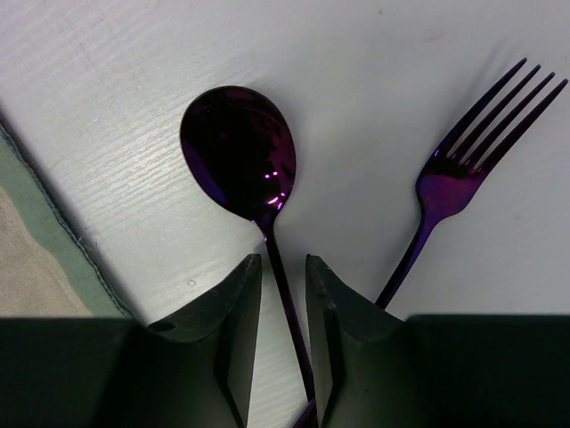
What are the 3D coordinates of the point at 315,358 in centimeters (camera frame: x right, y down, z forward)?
(1.0, 4.4, 10.5)

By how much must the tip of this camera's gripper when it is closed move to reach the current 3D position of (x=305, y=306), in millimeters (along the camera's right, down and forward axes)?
(10, 20, 5)

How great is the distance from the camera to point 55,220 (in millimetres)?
145

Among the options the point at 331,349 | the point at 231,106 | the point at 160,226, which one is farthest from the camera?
the point at 160,226

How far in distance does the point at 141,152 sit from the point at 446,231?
0.422 ft

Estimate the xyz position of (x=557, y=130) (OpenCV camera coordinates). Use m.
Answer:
(0.106, -0.032, 0.134)

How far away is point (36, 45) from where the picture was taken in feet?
0.423

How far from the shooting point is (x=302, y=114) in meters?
0.134

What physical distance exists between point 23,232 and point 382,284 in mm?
155

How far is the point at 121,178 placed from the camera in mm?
142

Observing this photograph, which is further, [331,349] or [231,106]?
[231,106]

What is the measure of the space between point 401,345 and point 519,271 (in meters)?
0.145

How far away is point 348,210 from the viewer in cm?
14.4

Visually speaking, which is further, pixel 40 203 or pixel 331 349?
pixel 40 203

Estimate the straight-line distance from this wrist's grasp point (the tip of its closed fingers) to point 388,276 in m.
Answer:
0.047

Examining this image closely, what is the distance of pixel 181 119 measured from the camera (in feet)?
0.444

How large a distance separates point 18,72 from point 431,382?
166mm

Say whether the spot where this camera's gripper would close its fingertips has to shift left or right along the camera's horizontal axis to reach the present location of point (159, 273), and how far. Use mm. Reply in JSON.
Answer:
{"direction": "left", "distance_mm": 53}

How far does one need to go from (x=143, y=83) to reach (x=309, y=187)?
2.95 inches

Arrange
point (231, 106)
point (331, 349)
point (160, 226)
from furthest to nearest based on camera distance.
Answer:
point (160, 226)
point (231, 106)
point (331, 349)

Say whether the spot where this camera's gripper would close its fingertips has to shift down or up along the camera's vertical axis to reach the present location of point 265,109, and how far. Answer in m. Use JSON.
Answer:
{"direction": "up", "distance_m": 0.058}

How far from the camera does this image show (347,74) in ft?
0.426

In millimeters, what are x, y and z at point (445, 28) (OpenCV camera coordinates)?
(59, -66, 125)

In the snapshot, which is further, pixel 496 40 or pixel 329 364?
pixel 496 40

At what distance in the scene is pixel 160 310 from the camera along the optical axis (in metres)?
0.158

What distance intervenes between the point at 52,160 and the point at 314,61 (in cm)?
11.1

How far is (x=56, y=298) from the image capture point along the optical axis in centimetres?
15.5
